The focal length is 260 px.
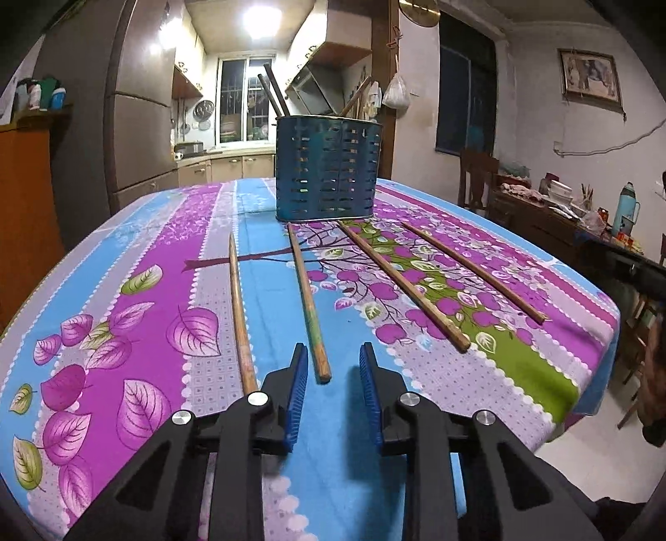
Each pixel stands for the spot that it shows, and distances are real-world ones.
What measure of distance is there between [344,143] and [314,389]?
0.289m

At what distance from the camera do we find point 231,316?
160mm

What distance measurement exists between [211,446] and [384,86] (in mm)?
1811

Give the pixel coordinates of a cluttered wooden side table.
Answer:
[550,221]

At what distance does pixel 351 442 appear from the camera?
9.3cm

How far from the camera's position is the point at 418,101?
1.316 m

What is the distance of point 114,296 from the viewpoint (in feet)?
0.537

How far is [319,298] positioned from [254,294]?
0.049 m

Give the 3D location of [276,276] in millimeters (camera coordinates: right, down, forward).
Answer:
(-46, -6, 207)

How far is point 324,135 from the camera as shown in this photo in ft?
0.910

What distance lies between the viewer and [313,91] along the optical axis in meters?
2.039

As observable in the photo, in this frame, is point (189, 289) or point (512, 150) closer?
point (189, 289)

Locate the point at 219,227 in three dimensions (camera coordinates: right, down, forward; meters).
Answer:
(-0.148, -0.074, 0.308)

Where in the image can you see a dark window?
[466,112]

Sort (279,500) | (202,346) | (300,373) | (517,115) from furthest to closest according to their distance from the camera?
(517,115) → (202,346) → (300,373) → (279,500)

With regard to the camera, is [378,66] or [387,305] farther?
[378,66]

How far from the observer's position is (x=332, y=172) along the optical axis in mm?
308

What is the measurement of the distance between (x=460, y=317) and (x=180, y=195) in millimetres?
611

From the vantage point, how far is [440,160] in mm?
1603
